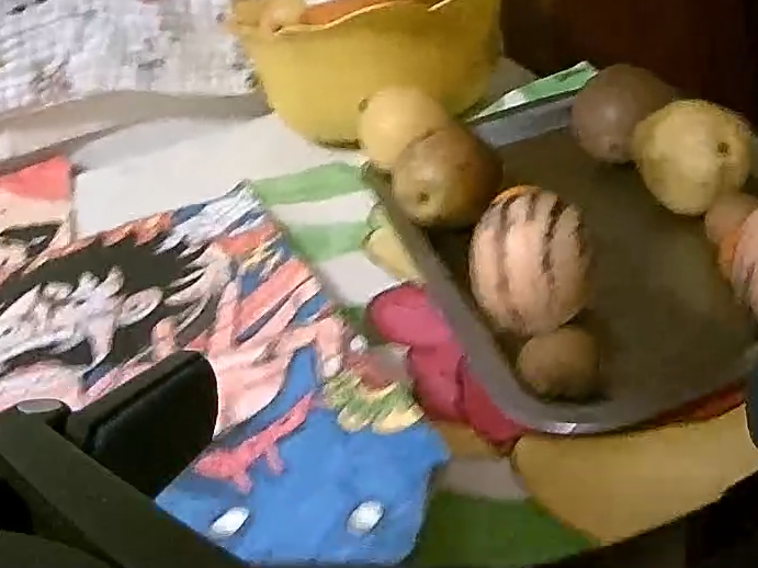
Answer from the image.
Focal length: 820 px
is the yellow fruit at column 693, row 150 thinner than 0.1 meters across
Yes.
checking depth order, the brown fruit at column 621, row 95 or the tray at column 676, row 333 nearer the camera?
tray
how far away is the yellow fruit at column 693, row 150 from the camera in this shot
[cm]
37
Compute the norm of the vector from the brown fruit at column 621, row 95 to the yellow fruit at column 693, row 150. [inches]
3
